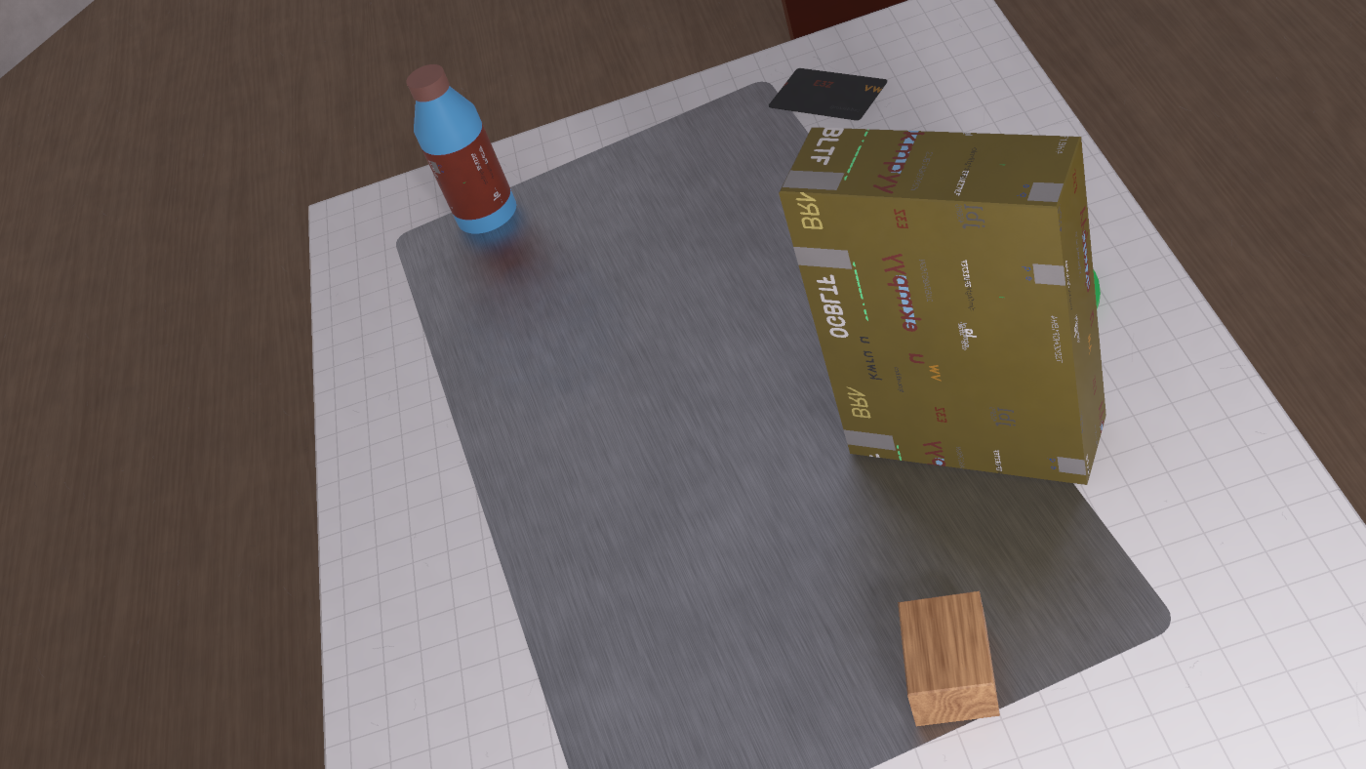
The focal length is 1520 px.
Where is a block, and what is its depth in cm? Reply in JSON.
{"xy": [947, 659], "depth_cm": 81.5}
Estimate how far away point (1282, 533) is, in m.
0.855
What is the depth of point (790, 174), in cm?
83.0
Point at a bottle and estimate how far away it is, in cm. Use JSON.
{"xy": [460, 152], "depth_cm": 118.3}
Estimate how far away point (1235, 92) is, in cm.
208.3
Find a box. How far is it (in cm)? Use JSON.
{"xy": [953, 296], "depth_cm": 83.2}
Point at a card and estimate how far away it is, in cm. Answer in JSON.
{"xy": [828, 94], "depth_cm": 124.6}
